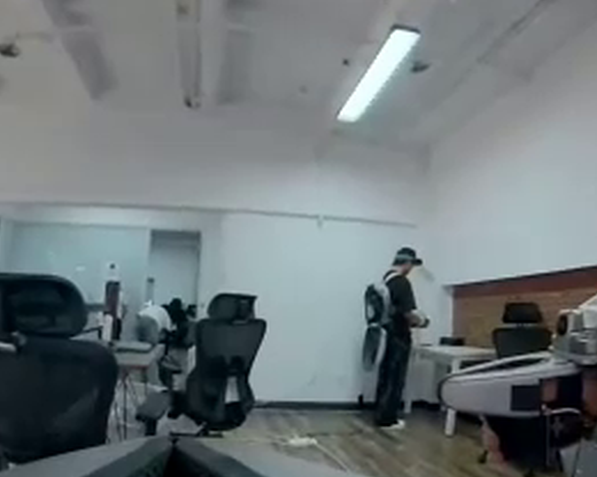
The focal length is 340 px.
Looking at this photo, what's the depth of the spot at pixel (92,154)?
a: 727cm b: 166cm c: 348cm
=> c: 348cm
I want the one farther from the camera, the spot at pixel (161,47) or the spot at pixel (340,198).
a: the spot at pixel (340,198) b: the spot at pixel (161,47)
=> a: the spot at pixel (340,198)
Compute the depth of the spot at pixel (168,237) in camera coordinates.
a: 140cm b: 275cm c: 71cm d: 543cm
=> d: 543cm
Using depth, how far is the spot at pixel (21,221) from the spot at pixel (382,8)?
a: 562cm b: 1171cm
=> a: 562cm
camera to the spot at pixel (21,221) distance pls
a: 118cm b: 283cm c: 183cm d: 438cm
=> d: 438cm
How much distance separates the camera from the spot at pixel (382,8)?
a: 269cm b: 156cm
=> a: 269cm
Give the depth of the spot at pixel (3,418) relative to the camera.
a: 86cm b: 42cm c: 60cm d: 122cm
=> c: 60cm
